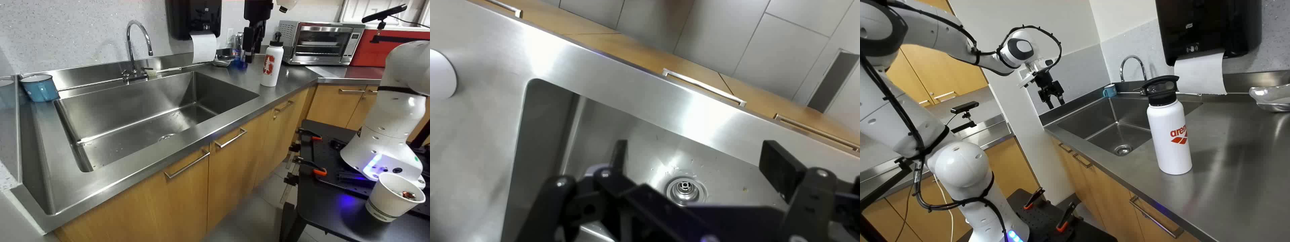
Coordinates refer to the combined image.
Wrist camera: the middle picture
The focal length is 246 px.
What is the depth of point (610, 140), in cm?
69.7
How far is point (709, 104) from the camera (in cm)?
40.6
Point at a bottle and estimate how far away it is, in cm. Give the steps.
Position in the image: (440, 75)
Endpoints: (444, 55), (444, 98)
Apparent size = 98 − 55 = 43 px
Physical size ≈ 7.6 cm
Distance from the camera = focal length × physical size / apparent size = 246 × 7.6 / 43 = 43.5 cm
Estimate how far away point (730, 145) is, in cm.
42.5
